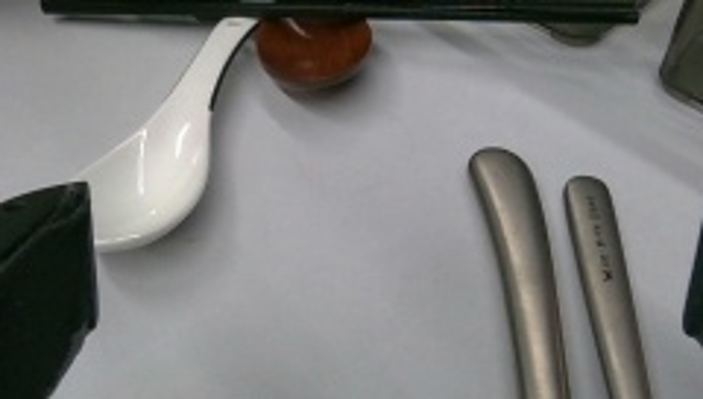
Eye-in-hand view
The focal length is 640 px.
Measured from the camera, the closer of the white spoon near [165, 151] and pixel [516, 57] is the white spoon near [165, 151].
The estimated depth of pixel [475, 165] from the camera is 19.6 centimetres.
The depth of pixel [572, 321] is 16.5 centimetres.
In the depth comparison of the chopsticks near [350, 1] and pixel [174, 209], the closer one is pixel [174, 209].
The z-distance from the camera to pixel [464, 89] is 22.3 centimetres.
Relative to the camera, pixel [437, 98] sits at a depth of 22.1 centimetres.
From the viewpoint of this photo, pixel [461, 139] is 20.8 centimetres away.
